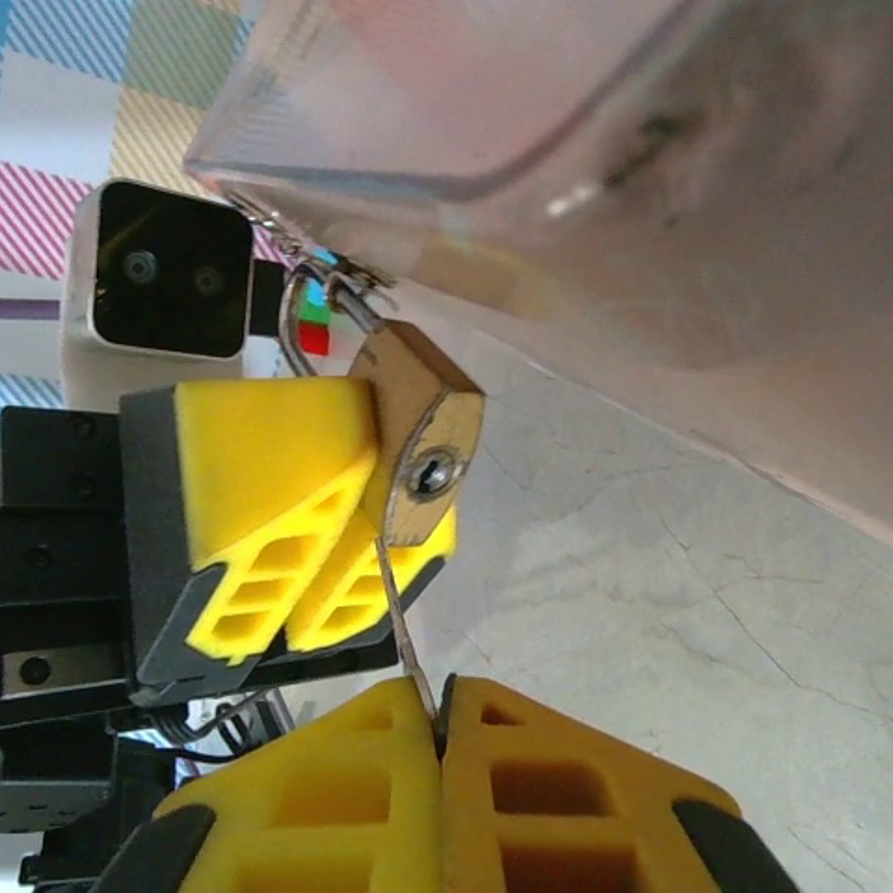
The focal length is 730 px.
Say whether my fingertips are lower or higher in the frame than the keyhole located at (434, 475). lower
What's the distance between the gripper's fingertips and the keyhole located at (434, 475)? 4.2 centimeters
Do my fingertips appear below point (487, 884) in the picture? no
